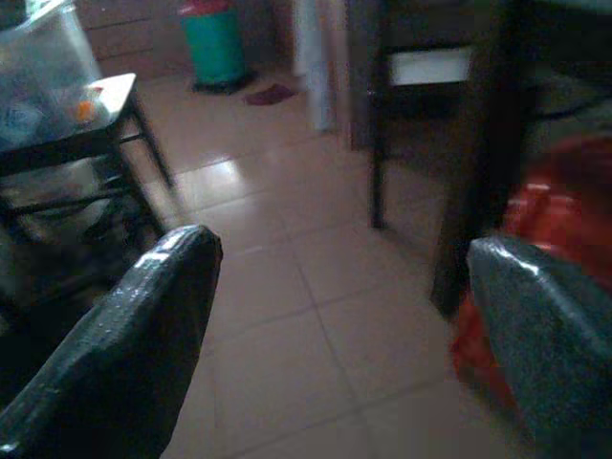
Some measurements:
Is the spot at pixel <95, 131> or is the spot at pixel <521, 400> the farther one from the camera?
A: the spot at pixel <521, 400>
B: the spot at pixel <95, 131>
B
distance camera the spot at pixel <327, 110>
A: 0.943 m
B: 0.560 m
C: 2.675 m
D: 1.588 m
D
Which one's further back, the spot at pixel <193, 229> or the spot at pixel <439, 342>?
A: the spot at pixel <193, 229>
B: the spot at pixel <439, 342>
B
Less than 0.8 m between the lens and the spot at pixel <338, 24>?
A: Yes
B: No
B
